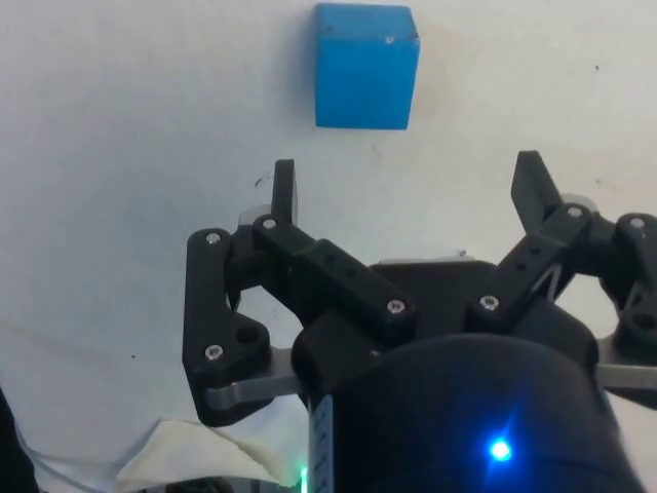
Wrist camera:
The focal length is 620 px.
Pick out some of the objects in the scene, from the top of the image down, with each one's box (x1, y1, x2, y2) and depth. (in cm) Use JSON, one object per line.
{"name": "blue cube", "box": [315, 3, 420, 129], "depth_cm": 31.1}
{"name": "white cloth", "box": [26, 397, 308, 493], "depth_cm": 59.6}

